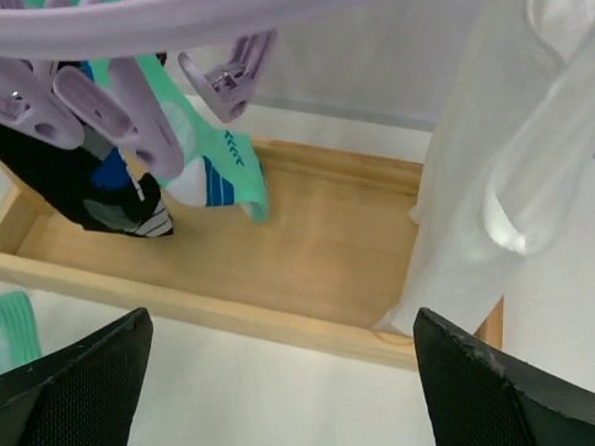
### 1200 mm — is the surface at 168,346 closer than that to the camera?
Yes.

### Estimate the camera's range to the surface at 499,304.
481 mm.

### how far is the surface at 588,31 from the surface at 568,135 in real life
41 mm.

